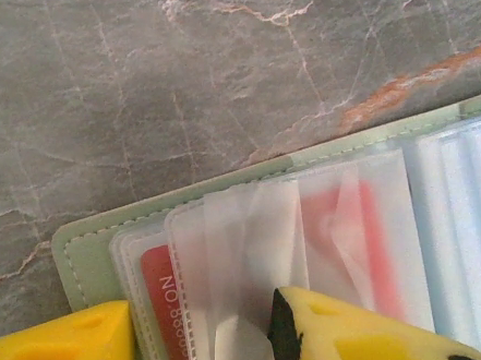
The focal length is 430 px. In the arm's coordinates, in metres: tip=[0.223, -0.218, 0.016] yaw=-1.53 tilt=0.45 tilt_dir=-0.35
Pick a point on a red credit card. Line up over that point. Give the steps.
Red credit card: at (156, 266)
Going straight down, the gripper lands at: (202, 307)
Gap right in the picture ≈ -0.010 m
Gap up in the picture ≈ 0.009 m
Picture right, in the arm's axes = (cos(yaw), sin(yaw)) = (cos(-1.53), sin(-1.53)) = (0.041, -0.999)
Picture up, in the arm's axes = (-sin(yaw), cos(yaw)) = (0.999, 0.041)
Move = gap right × picture right + gap up × picture up = -0.010 × (0.041, -0.999) + 0.009 × (0.999, 0.041) = (0.009, 0.010) m
New position = tip + move = (0.223, -0.218) + (0.009, 0.010) = (0.232, -0.208) m
Length of the move = √(0.009² + 0.010²) = 0.013 m
Lined up before moving (within 0.02 m)? 0.013 < 0.02, so yes
